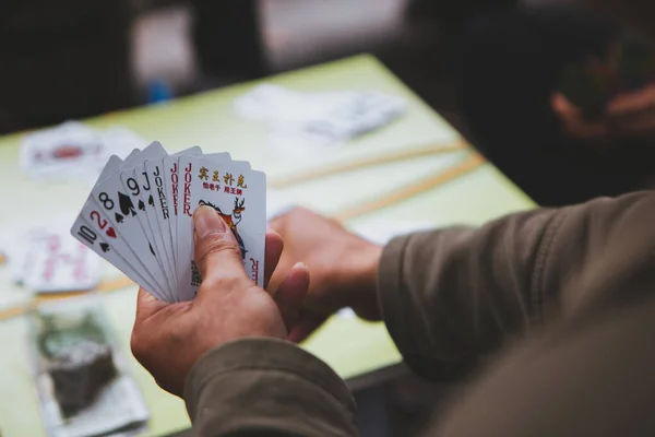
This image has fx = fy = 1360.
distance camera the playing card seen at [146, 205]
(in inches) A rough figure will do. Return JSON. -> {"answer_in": 33}
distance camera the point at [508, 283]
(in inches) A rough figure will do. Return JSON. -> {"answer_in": 35}
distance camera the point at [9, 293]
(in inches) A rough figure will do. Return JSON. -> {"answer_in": 43}
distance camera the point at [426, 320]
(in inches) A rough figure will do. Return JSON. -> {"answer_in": 36}
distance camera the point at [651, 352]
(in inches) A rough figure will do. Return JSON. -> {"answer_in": 21}
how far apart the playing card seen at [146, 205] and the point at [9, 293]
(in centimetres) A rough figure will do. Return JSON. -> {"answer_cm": 31}
